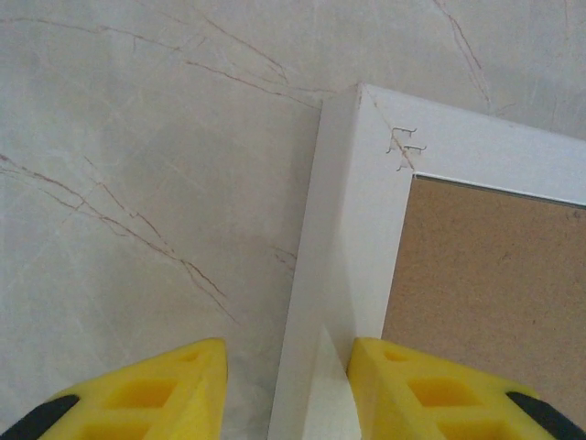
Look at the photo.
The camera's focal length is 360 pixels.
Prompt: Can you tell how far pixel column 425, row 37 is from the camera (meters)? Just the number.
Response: 0.112

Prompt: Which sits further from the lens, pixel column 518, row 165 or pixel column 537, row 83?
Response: pixel column 537, row 83

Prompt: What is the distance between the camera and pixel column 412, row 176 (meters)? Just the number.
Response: 0.093

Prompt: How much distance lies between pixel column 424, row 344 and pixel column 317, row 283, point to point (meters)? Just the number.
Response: 0.053

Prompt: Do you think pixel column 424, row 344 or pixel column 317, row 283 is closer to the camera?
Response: pixel column 317, row 283

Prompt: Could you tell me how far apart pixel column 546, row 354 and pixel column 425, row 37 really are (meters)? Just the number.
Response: 0.126

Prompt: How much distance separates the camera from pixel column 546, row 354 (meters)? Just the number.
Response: 0.138

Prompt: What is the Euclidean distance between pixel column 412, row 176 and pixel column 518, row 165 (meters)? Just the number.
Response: 0.033

